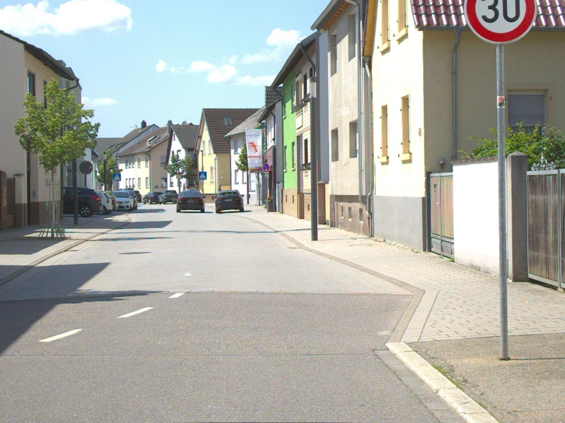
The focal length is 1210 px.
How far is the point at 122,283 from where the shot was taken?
18.2 m

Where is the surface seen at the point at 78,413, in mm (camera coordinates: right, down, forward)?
(-1369, 1347, 8097)

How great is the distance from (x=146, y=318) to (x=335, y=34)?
35.3 metres

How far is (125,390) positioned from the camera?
901cm

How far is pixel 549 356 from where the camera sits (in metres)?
10.4

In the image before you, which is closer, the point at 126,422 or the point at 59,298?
the point at 126,422

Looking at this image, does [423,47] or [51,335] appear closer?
[51,335]

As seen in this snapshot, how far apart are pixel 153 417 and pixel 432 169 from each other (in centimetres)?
1908

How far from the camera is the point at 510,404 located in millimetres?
8335

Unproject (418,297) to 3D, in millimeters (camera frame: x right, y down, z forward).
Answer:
(1783, 1120, 15879)

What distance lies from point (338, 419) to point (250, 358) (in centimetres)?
291

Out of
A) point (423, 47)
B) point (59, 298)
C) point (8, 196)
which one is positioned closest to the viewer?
point (59, 298)

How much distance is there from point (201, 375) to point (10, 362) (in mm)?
1813

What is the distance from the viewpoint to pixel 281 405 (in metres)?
8.52

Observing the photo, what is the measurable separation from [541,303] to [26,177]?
36.2m

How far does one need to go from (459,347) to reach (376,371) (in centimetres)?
139

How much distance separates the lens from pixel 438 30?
84.2ft

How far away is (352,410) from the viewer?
27.3ft

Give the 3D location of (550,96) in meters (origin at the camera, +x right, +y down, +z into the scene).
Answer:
(5.85, -2.49, 26.52)

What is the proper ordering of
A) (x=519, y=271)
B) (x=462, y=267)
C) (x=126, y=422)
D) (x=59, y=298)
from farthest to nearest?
(x=462, y=267) → (x=519, y=271) → (x=59, y=298) → (x=126, y=422)

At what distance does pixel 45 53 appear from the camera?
50.4 meters

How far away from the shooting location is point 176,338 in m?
12.0

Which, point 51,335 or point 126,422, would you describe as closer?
point 126,422
